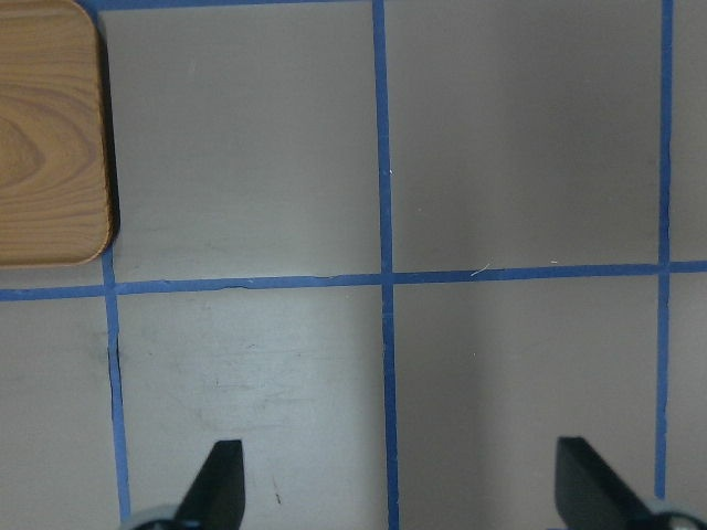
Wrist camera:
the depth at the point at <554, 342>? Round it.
45cm
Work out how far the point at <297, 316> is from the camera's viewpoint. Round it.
45cm
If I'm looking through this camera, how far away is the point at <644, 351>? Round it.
45cm
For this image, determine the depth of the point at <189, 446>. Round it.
46cm
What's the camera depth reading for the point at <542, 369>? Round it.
45cm
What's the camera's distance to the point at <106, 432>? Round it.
45cm
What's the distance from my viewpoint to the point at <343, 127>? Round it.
43cm
